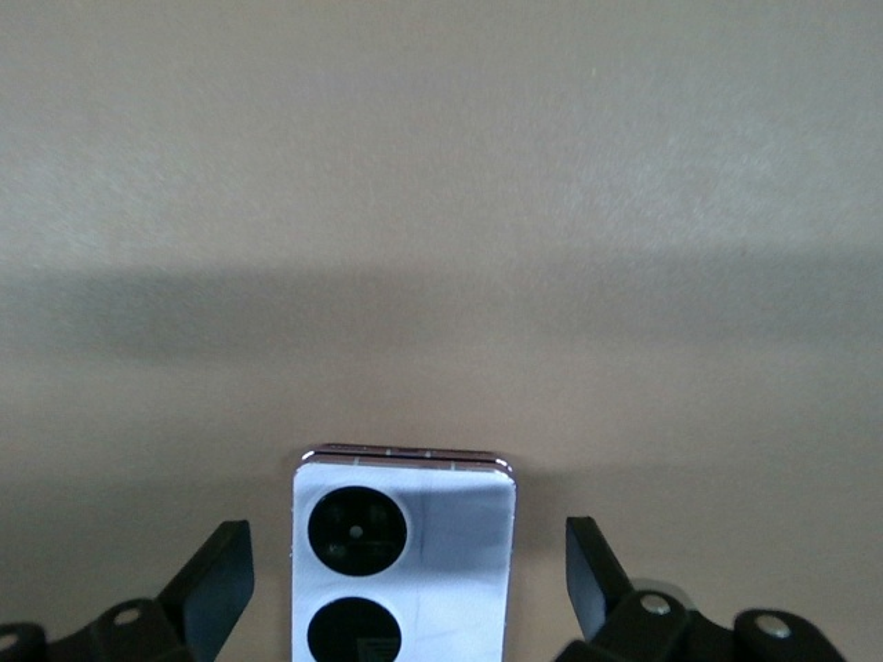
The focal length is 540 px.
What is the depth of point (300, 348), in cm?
18.0
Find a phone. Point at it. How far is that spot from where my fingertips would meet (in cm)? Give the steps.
Where the fingertips would meet: at (409, 527), depth ~ 16.4 cm
Phone: at (403, 537), depth ~ 17.4 cm
Forward = object depth - fingertip depth = 17.4 - 16.4 = 1.0 cm
Right of the fingertips ~ -0.3 cm
Down from the fingertips ~ 0.7 cm
Distance = sqrt(forward**2 + right**2 + down**2) = sqrt(1.0**2 + (-0.3)**2 + 0.7**2) = 1.3 cm
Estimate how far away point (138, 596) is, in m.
0.193
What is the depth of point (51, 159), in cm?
17.0
